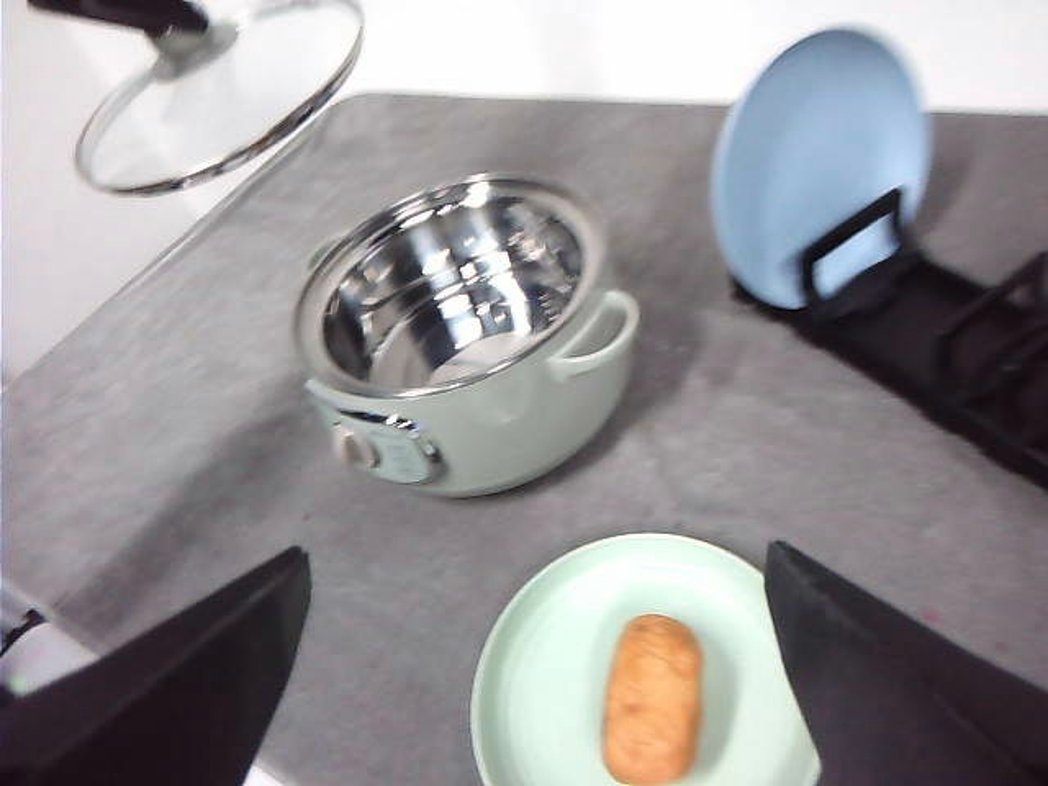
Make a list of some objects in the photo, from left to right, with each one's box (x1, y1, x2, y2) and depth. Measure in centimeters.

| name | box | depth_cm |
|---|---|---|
| light green plate | [472, 534, 819, 786] | 46.3 |
| brown bread roll | [603, 614, 702, 786] | 39.2 |
| blue plate | [711, 29, 932, 309] | 57.2 |
| black dish rack | [734, 188, 1048, 488] | 52.7 |

